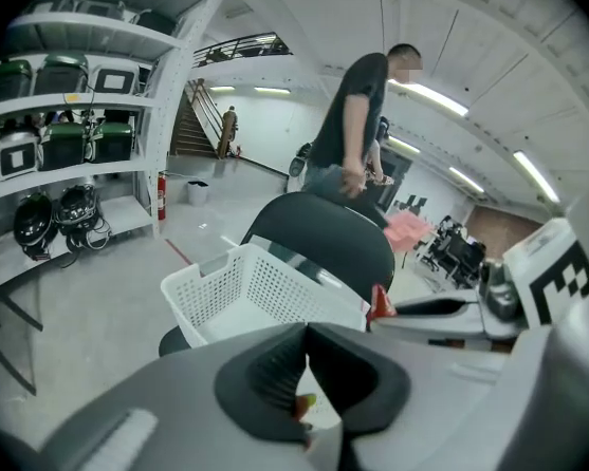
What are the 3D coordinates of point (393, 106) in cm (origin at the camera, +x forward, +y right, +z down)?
(256.4, 210.8, -287.5)

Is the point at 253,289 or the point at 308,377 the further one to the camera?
the point at 253,289

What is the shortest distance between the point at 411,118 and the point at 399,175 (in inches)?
105.19

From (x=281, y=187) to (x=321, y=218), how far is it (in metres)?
3.564

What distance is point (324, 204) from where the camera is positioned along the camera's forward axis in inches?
17.63

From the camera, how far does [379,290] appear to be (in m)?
0.149

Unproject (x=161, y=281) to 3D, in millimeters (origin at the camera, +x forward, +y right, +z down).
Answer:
(815, -833, 276)

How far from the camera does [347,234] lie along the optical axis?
16.46 inches

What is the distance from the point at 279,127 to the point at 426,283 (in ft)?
16.852

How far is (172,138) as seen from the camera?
2517 millimetres

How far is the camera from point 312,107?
3.611 meters

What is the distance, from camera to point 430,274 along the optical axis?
2.555 meters

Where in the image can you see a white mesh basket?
(238,289)

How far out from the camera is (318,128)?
371.8cm

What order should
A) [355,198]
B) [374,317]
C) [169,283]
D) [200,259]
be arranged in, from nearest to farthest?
[374,317] → [169,283] → [355,198] → [200,259]

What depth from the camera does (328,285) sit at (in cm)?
134.8

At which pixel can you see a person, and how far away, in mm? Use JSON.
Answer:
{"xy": [357, 123], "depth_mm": 516}

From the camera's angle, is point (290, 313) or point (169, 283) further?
point (290, 313)

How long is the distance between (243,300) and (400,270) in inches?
97.68
